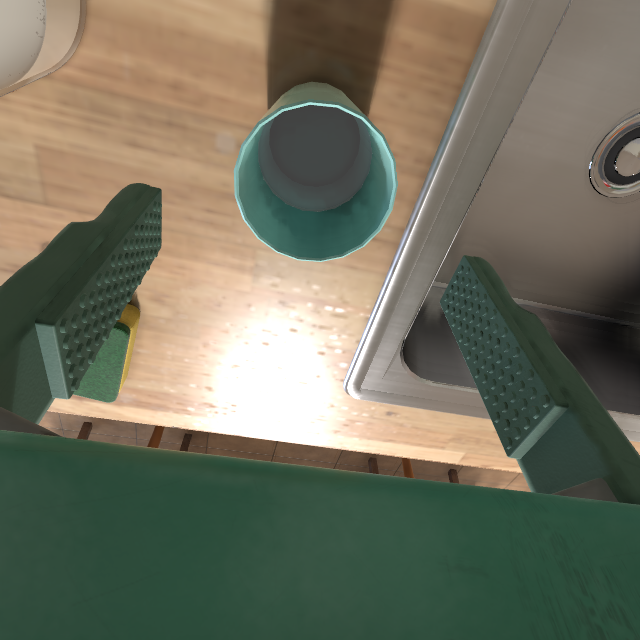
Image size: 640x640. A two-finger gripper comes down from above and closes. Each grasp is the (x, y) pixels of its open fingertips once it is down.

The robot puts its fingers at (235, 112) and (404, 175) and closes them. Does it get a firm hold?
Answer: Yes

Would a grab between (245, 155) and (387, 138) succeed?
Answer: Yes

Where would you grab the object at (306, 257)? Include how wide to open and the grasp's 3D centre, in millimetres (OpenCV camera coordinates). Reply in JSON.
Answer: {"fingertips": [[227, 179], [397, 196]], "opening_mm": 90, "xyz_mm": [-3, -69, 213]}

